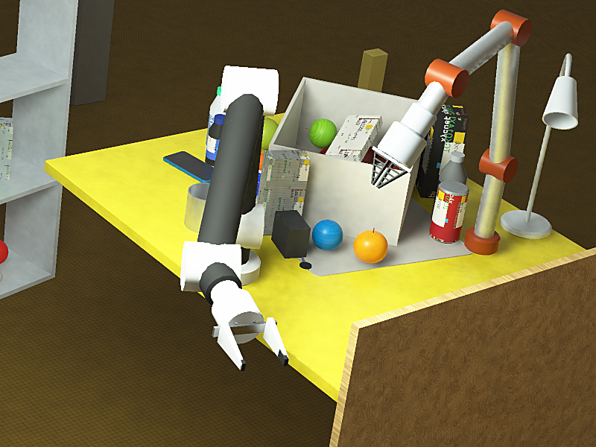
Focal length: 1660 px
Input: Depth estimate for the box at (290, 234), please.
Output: approximately 3.35 m
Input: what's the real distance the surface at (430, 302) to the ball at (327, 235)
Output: approximately 0.45 m
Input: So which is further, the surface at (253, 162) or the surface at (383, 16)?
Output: the surface at (383, 16)
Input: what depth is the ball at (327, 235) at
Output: approximately 3.39 m
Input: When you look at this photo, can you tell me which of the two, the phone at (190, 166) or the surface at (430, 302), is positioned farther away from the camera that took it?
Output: the phone at (190, 166)
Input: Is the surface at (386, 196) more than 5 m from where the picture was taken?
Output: no
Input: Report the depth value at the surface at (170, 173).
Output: approximately 3.65 m
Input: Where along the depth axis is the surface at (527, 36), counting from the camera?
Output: approximately 3.25 m
